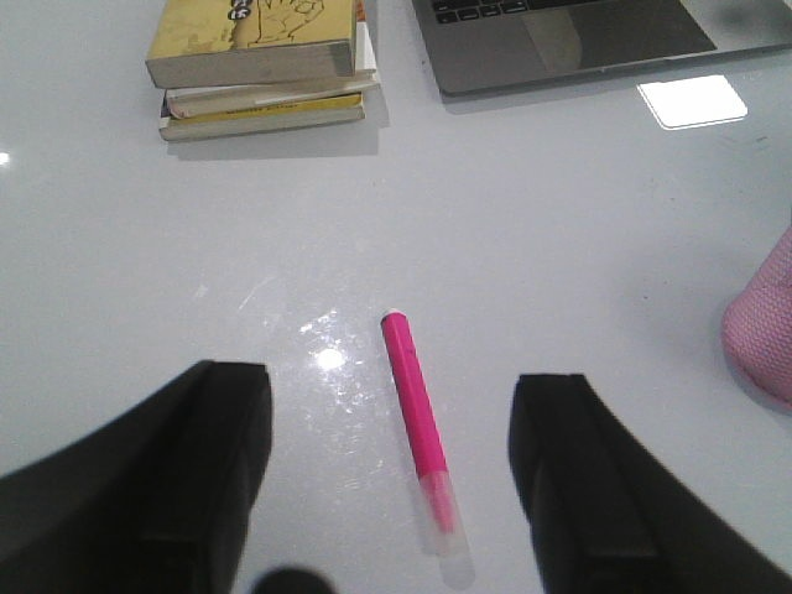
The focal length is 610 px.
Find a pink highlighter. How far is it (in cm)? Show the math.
Location: (413, 399)
Edge pixels: (393, 309), (453, 553)
Size in pixels = √((453 − 393)² + (553 − 309)²) = 251 px
Physical size ≈ 12.7 cm
Depth = focal length × physical size / size in pixels = 610 × 12.7 / 251 = 30.9 cm
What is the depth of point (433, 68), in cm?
48.8
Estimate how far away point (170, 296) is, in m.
0.379
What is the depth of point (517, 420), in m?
0.104
